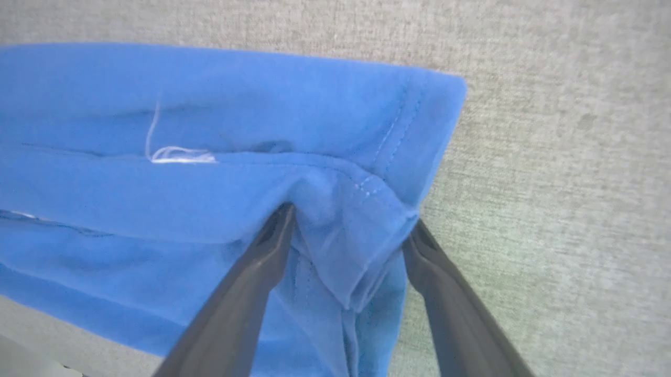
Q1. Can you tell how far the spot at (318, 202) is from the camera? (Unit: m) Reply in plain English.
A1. The distance from the camera to the spot at (318, 202) is 0.09 m.

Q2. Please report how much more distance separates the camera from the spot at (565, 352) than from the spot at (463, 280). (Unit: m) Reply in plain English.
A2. The additional distance from the camera to the spot at (565, 352), beyond the spot at (463, 280), is 0.02 m.

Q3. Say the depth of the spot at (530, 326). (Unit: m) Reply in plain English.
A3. Relative to the camera, the spot at (530, 326) sits at a depth of 0.09 m.

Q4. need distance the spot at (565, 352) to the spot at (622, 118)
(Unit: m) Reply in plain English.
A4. Going straight from the spot at (565, 352) to the spot at (622, 118) covers 0.08 m.

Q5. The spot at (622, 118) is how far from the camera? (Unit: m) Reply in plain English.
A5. The range from the camera to the spot at (622, 118) is 0.08 m.

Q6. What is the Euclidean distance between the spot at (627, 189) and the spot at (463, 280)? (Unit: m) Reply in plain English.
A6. The estimated distance from the spot at (463, 280) to the spot at (627, 189) is 0.06 m.

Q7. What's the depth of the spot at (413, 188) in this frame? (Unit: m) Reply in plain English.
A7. By my estimate, the spot at (413, 188) is 0.09 m from the camera.

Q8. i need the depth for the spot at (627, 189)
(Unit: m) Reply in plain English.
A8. The picture puts the spot at (627, 189) at a depth of 0.08 m.

